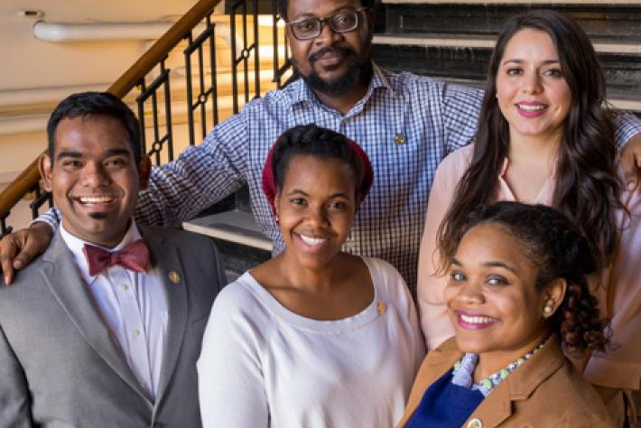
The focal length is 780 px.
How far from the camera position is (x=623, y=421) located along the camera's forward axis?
169 cm

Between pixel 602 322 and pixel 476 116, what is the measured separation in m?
0.87

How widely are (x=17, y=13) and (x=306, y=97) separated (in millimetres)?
3643

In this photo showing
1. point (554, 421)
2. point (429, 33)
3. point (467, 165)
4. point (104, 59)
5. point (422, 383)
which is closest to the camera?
point (554, 421)

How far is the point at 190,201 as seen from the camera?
7.28 feet

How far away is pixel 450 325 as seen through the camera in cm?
166

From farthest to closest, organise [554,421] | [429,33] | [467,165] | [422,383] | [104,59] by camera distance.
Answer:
[104,59]
[429,33]
[467,165]
[422,383]
[554,421]

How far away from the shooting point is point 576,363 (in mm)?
1553

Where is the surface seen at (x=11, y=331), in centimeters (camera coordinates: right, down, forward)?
(-60, 23, 148)

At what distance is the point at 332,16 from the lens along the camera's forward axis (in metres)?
2.02

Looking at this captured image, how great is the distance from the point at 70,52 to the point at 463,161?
4207 millimetres

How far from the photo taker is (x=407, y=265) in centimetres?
214

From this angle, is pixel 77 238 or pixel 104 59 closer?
pixel 77 238

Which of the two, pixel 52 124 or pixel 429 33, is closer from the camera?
pixel 52 124

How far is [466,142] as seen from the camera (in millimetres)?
2117

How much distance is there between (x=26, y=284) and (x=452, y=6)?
323 centimetres

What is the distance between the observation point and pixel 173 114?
5741 millimetres

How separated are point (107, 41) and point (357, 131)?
3.88 metres

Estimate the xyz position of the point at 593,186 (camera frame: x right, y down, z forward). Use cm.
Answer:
(55, -6, 159)

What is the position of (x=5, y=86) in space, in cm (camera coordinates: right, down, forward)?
(-208, -84, 506)

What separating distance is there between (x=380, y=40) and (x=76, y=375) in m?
3.01

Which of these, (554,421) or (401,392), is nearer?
(554,421)

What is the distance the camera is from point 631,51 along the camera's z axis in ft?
11.3
